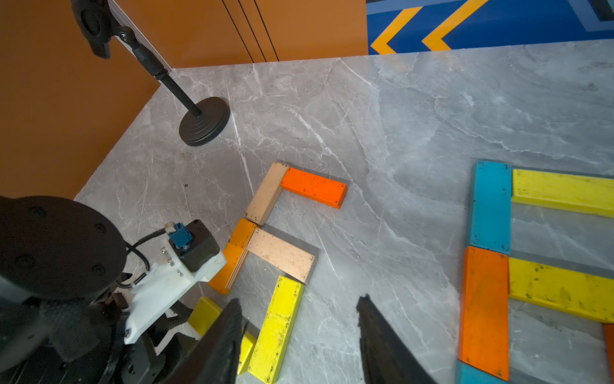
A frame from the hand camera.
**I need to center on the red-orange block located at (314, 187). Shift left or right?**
Right

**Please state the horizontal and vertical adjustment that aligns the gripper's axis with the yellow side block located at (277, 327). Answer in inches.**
Left: 1.0 inches, down: 5.2 inches

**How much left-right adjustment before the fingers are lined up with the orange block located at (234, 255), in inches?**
Left: 3.4 inches

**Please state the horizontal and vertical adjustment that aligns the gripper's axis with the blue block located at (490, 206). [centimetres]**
Right: 18.4 centimetres, down: 2.1 centimetres

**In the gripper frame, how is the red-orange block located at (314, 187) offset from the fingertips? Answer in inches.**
Right: 0.6 inches, down: 1.5 inches, forward: 7.6 inches

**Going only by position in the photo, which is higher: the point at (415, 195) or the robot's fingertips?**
The point at (415, 195)

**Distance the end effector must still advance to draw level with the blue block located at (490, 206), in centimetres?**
Approx. 11.9 centimetres

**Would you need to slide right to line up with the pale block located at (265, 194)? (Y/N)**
N

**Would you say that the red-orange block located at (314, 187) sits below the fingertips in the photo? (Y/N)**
N

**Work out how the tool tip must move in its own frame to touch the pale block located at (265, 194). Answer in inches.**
Left: 2.0 inches, down: 2.2 inches, forward: 8.1 inches

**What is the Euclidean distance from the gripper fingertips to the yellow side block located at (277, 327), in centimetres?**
Approx. 15.6 centimetres

